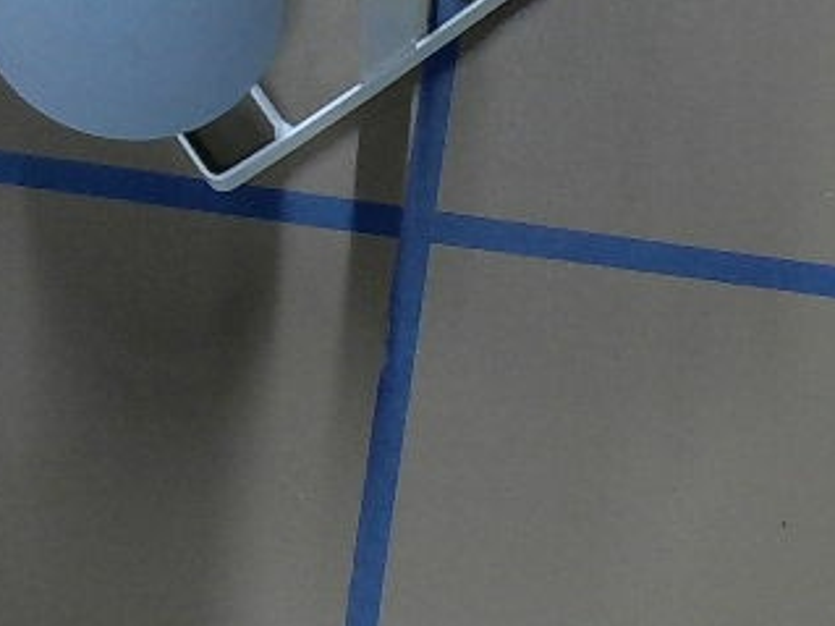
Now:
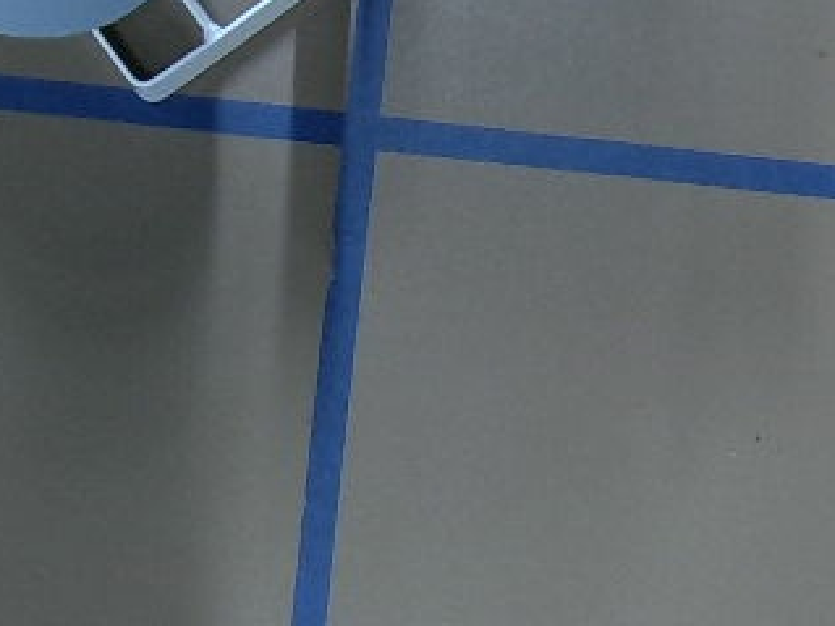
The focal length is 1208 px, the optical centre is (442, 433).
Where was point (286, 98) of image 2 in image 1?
[348, 192]
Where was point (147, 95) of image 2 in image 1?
[218, 186]
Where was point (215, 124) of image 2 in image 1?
[281, 214]
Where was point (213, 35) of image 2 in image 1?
[284, 133]
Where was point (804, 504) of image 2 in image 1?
[825, 588]
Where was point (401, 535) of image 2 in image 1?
[443, 607]
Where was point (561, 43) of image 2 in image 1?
[606, 148]
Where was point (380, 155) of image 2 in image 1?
[434, 247]
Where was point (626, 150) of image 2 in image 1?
[665, 250]
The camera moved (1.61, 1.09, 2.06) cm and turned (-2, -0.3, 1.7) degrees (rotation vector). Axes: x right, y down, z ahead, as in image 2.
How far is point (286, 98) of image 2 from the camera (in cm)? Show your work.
Same point in image 1: (348, 192)
Lens distortion: small
With the camera's turn undone = (348, 192) rotated by (2, 0.3, -1.7) degrees = (346, 151)
Disparity in x = 346 - 286 = 60 px
Pixels from centre = 346 - 442 = -96 px
Depth = (focal length * move right - pixels from centre * move ahead) / disparity = (1208 * 1.61 - (-96) * 2.06) / 60 = (1944.88 - (-197.76)) / 60 = 2142.64 / 60 = 35.7 cm
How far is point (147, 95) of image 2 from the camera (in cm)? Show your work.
Same point in image 1: (218, 186)
Lens distortion: small
With the camera's turn undone = (218, 186) rotated by (2, 0.3, -1.7) degrees = (215, 149)
Disparity in x = 215 - 147 = 68 px
Pixels from centre = 215 - 442 = -227 px
Depth = (focal length * move right - pixels from centre * move ahead) / disparity = (1208 * 1.61 - (-227) * 2.06) / 68 = (1944.88 - (-467.62)) / 68 = 2412.5 / 68 = 35.5 cm
